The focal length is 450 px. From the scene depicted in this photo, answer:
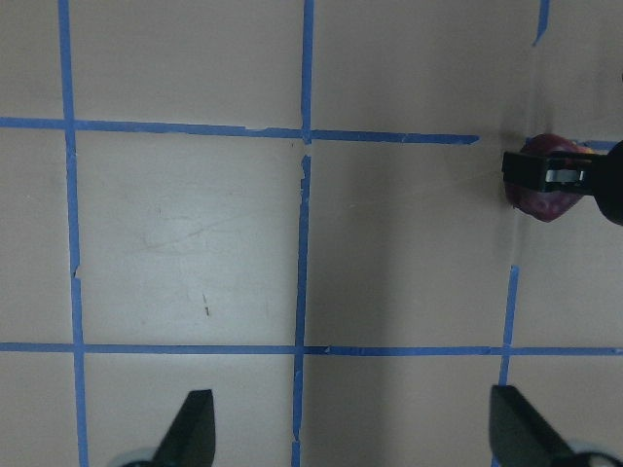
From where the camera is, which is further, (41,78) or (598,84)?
(598,84)

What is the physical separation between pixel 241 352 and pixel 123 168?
0.767ft

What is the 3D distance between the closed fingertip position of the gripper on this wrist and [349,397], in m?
0.384

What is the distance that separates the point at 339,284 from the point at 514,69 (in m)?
0.293

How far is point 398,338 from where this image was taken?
0.512m

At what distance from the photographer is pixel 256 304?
1.626 ft

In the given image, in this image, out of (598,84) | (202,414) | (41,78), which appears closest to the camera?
(202,414)

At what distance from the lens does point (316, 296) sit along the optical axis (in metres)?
0.499

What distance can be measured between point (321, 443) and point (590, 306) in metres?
0.350

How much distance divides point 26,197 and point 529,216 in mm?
534

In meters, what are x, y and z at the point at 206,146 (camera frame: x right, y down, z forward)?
(-0.110, -0.092, 0.465)

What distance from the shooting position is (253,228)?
1.581 ft

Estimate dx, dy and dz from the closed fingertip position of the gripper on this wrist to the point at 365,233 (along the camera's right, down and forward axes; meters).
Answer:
(0.043, -0.059, 0.330)

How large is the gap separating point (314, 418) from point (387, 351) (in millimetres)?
115

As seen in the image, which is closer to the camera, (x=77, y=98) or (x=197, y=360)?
(x=77, y=98)

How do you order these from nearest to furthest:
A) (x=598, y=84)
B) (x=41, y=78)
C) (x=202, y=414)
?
(x=202, y=414), (x=41, y=78), (x=598, y=84)

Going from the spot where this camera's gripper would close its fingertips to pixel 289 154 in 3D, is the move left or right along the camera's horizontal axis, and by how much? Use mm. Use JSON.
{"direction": "left", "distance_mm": 38}

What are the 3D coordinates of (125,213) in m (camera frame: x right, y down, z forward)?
(-0.197, -0.023, 0.471)

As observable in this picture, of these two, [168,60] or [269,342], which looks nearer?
[168,60]

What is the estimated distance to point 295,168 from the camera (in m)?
0.475

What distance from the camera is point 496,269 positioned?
0.506m

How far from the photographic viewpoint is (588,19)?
0.468 meters

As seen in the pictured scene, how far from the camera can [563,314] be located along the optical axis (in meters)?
0.521

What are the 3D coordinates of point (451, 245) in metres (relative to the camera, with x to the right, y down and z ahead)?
(0.151, 0.011, 0.499)

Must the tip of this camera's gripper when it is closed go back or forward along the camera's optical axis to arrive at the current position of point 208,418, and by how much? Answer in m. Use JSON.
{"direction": "back", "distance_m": 0.020}

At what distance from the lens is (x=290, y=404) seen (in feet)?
1.697

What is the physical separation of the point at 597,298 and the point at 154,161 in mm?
516
